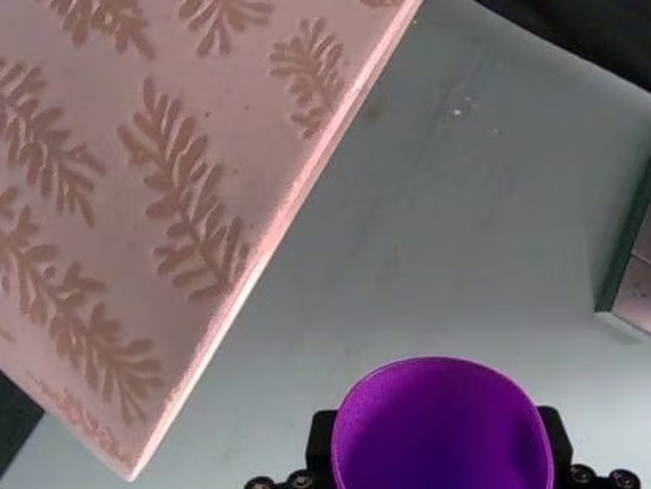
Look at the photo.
In this image, the point at (570,317) is behind the cup @ (439,460) by roughly 62.6 centimeters.
A straight line from the point at (412,125) to the cup @ (439,460) would be 67.7 centimeters long.
The point at (356,347) sits 74.0 centimeters from the camera.
The distance from the camera to the point at (377,224) is 76.9 centimeters.
In this image, the depth of the point at (384,433) is roughly 16.3 centimeters.
